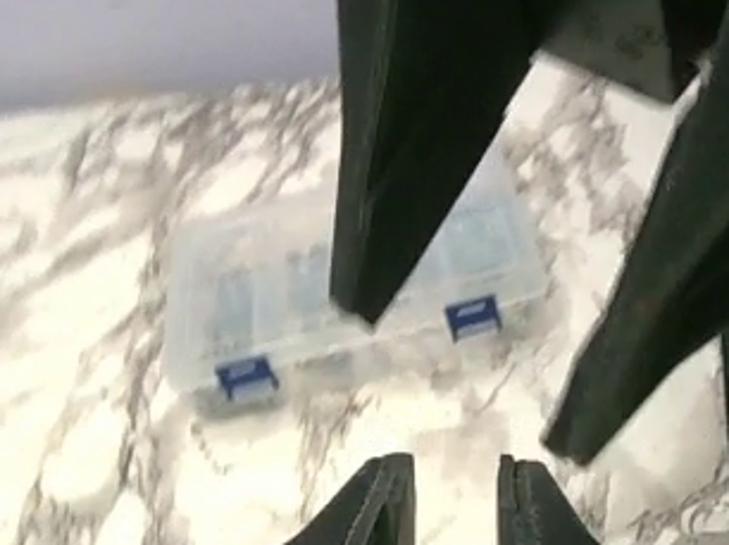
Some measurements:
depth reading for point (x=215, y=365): 19 inches
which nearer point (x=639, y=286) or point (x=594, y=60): Point (x=639, y=286)
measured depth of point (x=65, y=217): 28 inches
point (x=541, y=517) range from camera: 4 inches
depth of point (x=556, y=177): 24 inches
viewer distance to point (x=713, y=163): 6 inches
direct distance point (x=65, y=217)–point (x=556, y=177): 14 inches
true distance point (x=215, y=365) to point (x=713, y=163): 14 inches
